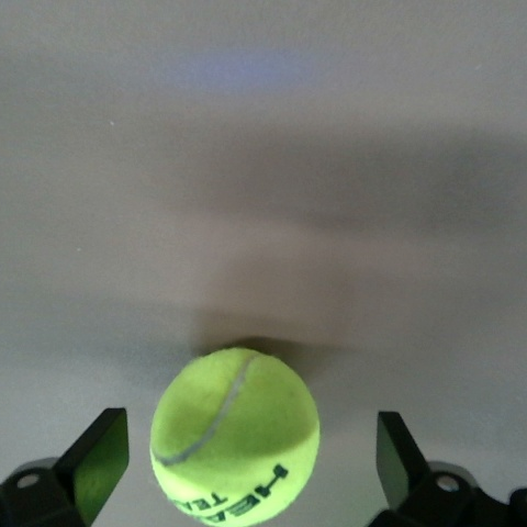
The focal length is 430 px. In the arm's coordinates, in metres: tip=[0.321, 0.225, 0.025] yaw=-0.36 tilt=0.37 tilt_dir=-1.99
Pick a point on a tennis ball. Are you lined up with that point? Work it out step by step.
Tennis ball: pixel (235, 439)
Where the gripper would land: (255, 419)
Gap right in the image ~ -0.005 m
Gap up in the image ~ 0.013 m, after correcting for the viewing angle (in raw pixels, the point is below the landing spot)
Image right, in the arm's axes = (cos(yaw), sin(yaw)) = (cos(-0.36), sin(-0.36)) = (0.936, -0.352)
Image up, in the arm's axes = (-sin(yaw), cos(yaw)) = (0.352, 0.936)
Move = gap right * image right + gap up * image up = -0.005 * (0.936, -0.352) + 0.013 * (0.352, 0.936) = (0.000, 0.014) m
Target = tip + move = (0.321, 0.225) + (0.000, 0.014) = (0.321, 0.239) m
Length of the move = sqrt(0.000**2 + 0.014**2) = 0.014 m
Lined up (within 0.02 m)? 0.014 < 0.02, so yes
